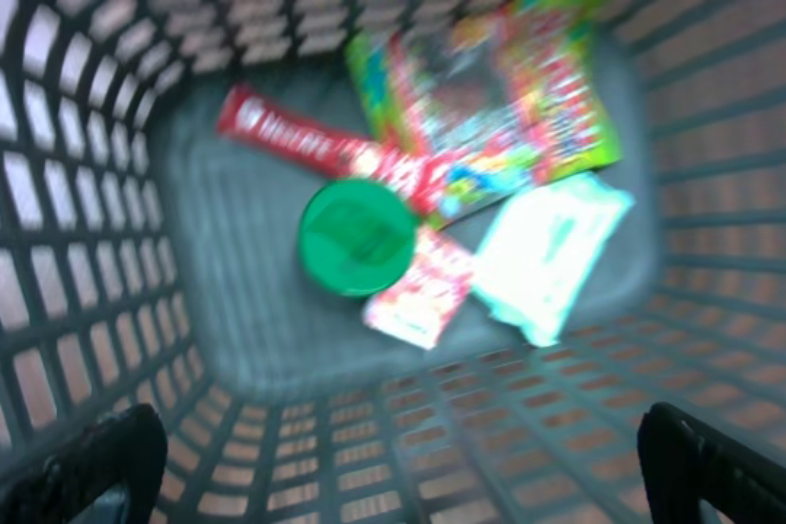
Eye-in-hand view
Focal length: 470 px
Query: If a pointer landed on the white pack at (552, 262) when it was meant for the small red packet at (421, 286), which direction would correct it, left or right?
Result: Left.
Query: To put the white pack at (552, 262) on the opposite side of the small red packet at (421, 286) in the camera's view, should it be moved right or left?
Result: Left.
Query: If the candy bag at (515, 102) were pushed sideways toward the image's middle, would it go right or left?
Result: Left.
